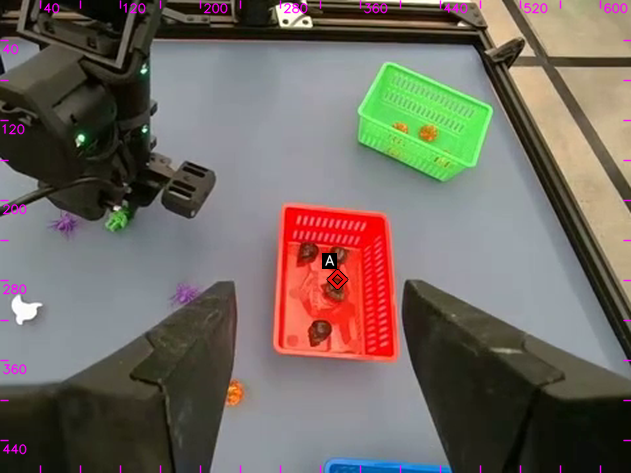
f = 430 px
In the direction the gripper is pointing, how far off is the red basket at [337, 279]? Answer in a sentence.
The remaining forward travel before the fingers are even with the red basket at [337, 279] is 317 millimeters.
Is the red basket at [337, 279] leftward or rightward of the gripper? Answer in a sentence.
The side of the gripper that the red basket at [337, 279] is on is the right.
